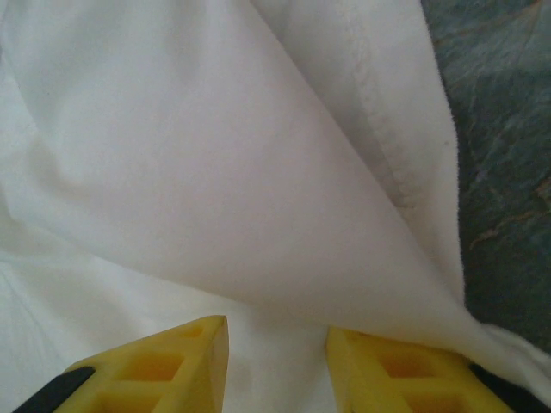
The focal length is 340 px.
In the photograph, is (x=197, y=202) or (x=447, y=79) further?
(x=197, y=202)

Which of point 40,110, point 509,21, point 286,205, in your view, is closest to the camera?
point 509,21

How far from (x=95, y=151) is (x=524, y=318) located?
141 mm

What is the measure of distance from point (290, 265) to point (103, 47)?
102 millimetres

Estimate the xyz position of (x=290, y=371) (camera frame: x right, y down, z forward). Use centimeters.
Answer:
(0.3, 5.0, 10.1)

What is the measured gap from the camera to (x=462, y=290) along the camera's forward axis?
0.07 meters

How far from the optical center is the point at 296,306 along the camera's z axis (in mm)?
92

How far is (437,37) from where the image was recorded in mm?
68

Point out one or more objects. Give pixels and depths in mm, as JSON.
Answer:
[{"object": "cloth", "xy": [215, 172], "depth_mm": 99}]

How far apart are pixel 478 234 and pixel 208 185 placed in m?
0.07

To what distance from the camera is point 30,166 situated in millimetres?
152

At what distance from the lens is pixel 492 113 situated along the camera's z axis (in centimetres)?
6.5

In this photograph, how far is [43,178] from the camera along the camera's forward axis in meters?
0.15

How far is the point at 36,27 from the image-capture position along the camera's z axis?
5.41 inches

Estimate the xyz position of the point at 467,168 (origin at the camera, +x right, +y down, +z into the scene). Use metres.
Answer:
(0.039, -0.007, 0.069)

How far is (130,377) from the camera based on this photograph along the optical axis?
0.215 ft

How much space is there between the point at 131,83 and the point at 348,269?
0.307ft

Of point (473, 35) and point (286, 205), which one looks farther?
point (286, 205)
